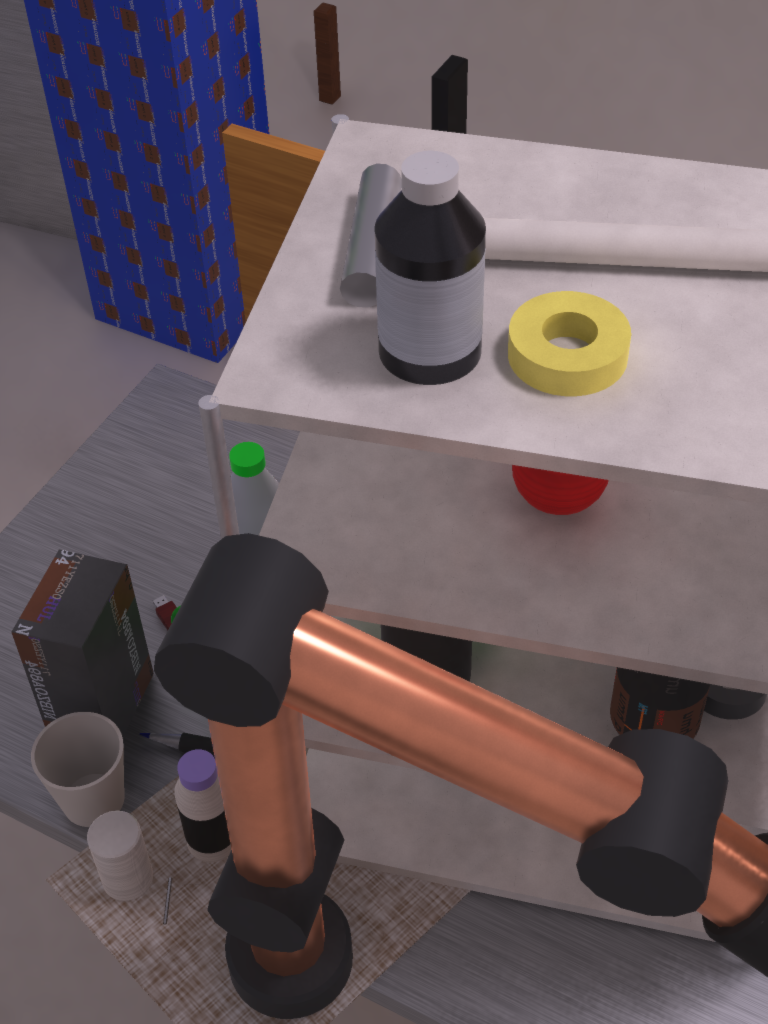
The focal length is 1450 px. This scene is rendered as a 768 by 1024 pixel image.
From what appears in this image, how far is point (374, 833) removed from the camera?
1201 mm

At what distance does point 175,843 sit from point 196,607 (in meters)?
0.483

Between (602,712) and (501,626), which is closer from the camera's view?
(501,626)

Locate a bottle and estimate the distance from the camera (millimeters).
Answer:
(430, 274), 769 millimeters

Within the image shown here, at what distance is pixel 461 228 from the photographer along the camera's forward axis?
0.764 meters

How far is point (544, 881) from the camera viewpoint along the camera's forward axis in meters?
1.169

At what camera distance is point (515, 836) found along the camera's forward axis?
1.196 meters

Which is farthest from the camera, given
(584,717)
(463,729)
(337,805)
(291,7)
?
(291,7)

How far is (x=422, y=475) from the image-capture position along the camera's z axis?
1011mm

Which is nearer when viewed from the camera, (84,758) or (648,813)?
(648,813)

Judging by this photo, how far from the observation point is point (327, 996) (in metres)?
1.102

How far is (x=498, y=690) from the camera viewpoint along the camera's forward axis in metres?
1.091

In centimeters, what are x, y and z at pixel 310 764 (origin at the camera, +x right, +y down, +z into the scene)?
(-6.3, 21.7, 124.7)

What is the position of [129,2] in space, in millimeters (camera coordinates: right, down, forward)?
(-394, -788, 2245)

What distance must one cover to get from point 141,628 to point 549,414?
57.9 centimetres

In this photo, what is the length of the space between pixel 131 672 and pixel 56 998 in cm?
86.2

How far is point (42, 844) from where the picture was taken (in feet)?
6.858

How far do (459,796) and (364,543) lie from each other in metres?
0.342
